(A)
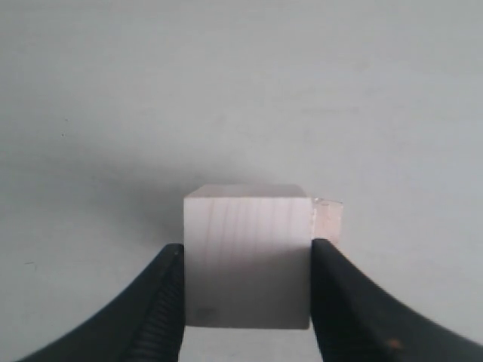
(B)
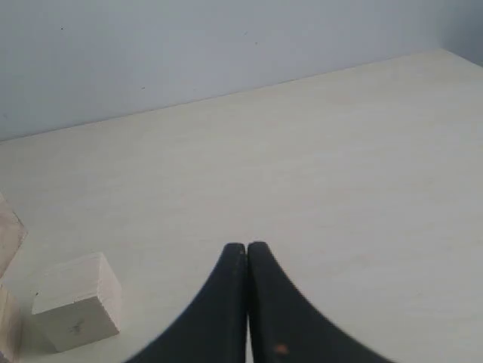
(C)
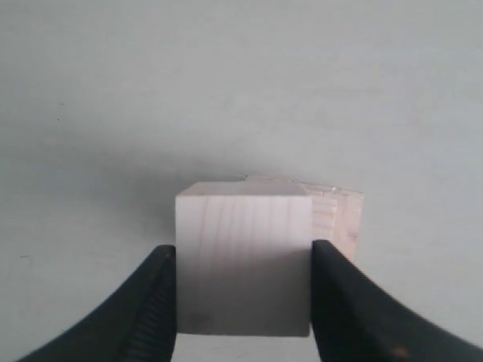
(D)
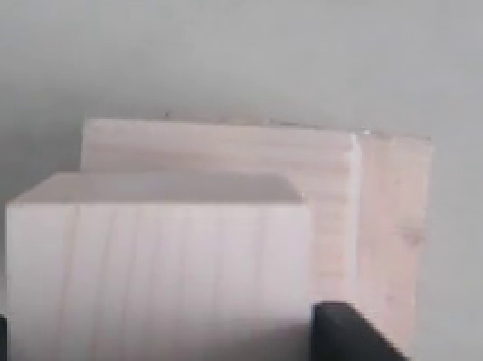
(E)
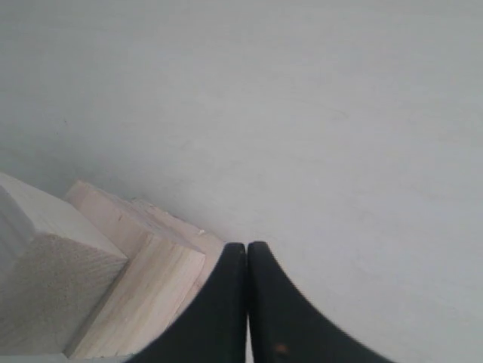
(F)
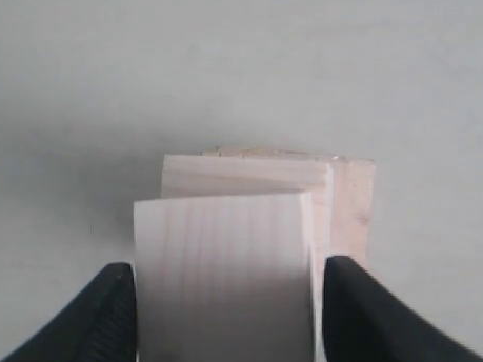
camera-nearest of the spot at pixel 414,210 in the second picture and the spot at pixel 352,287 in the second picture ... The spot at pixel 352,287 in the second picture
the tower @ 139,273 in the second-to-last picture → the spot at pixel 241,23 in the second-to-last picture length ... 11.5 inches
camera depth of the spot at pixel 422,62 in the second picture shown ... 26.0 inches
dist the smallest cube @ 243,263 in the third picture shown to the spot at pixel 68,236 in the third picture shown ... 12.7 inches
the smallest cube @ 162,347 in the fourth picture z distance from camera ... 4.4 inches
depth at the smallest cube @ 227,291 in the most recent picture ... 4.5 inches
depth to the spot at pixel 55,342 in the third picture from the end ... 4.4 inches
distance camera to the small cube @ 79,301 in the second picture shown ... 11.0 inches
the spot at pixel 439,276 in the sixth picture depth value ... 12.7 inches
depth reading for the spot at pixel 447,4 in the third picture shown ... 12.9 inches
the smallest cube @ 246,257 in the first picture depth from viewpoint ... 4.3 inches
